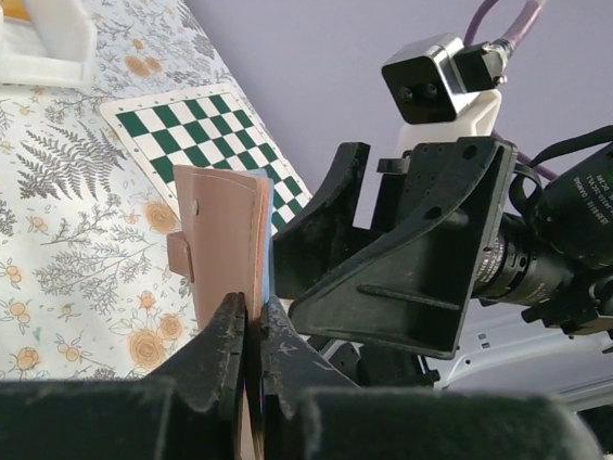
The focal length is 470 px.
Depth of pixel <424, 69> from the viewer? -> The range from the camera to pixel <424, 69> is 25.3 cm.
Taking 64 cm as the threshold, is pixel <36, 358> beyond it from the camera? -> no
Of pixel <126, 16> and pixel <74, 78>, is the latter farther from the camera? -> no
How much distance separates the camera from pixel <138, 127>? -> The estimated depth of pixel <138, 127> from the camera is 60.6 cm.
